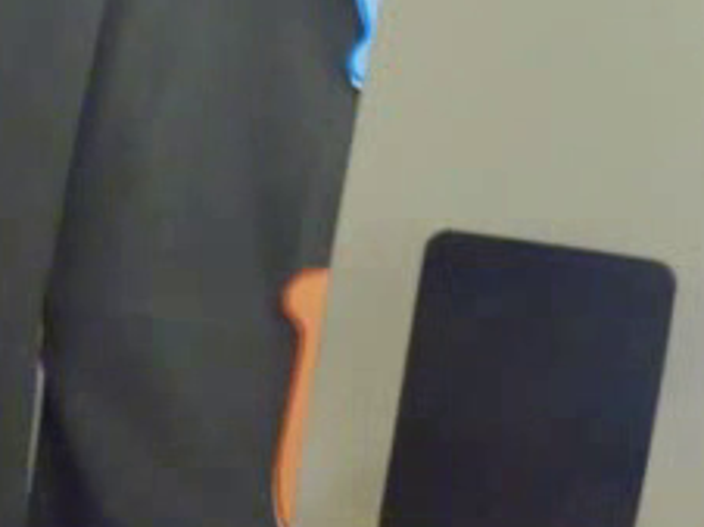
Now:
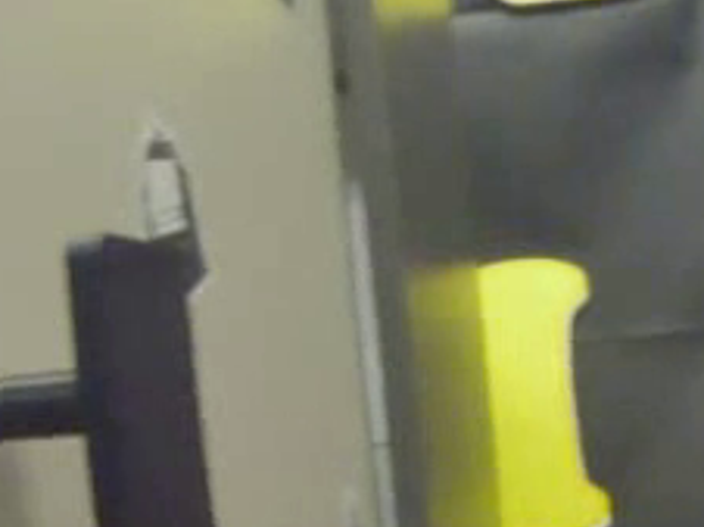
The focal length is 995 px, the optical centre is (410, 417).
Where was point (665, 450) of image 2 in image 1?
out of view
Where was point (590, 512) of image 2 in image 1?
out of view
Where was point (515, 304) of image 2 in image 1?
out of view
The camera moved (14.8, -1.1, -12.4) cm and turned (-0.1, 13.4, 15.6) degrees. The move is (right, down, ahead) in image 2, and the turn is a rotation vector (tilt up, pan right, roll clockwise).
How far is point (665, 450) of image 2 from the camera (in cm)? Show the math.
Match in image 1: out of view, so can't triangulate
Estimated depth ~ 75.6 cm
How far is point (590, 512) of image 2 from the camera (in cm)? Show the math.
Match in image 1: out of view, so can't triangulate
Estimated depth ~ 76.9 cm
